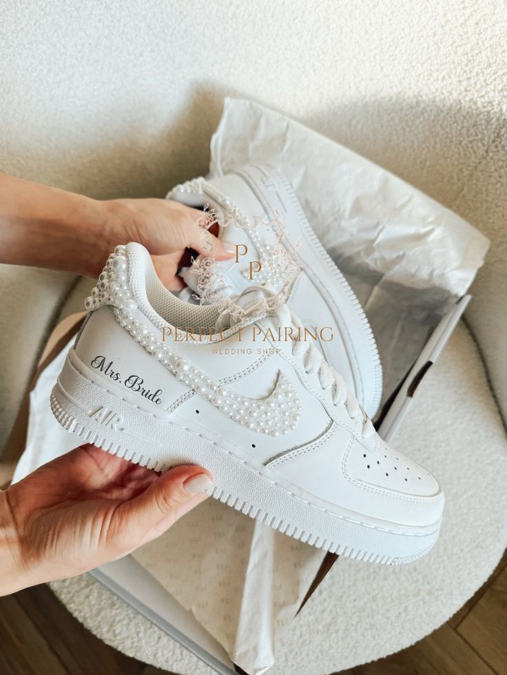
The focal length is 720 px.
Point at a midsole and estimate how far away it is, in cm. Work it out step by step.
Pixel: (201, 448)
Opposite edges: (55, 388), (432, 534)
Span in pixels = √((432 - 55)² + (534 - 388)²) = 404 px
Real span ≈ 25.8 cm
Depth = focal length × real span / span in pixels = 720 × 25.8 / 404 = 46.0 cm
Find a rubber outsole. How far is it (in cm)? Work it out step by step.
Pixel: (235, 479)
Opposite edges: (50, 397), (414, 559)
Span in pixels = √((414 - 50)² + (559 - 397)²) = 398 px
Real span ≈ 26.4 cm
Depth = focal length × real span / span in pixels = 720 × 26.4 / 398 = 47.8 cm
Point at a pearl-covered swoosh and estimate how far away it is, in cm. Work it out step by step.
Pixel: (203, 384)
Opposite edges: (98, 285), (288, 432)
Span in pixels = √((288 - 98)² + (432 - 285)²) = 240 px
Real span ≈ 15.1 cm
Depth = focal length × real span / span in pixels = 720 × 15.1 / 240 = 45.3 cm
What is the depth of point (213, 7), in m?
0.594
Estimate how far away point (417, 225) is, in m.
0.576
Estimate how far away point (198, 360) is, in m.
0.447
